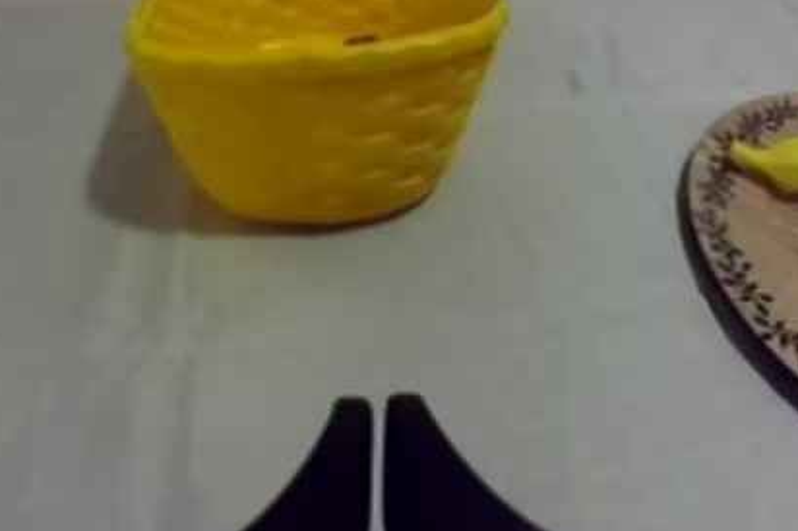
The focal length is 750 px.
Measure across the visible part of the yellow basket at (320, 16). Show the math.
Physical size ≈ 17.0 cm
Edge pixels: (134, 67), (487, 62)
Size in the image = √((487 − 134)² + (67 − 62)²) = 353 px
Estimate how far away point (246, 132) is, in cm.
35.2
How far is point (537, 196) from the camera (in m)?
0.42
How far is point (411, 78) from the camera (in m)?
0.34
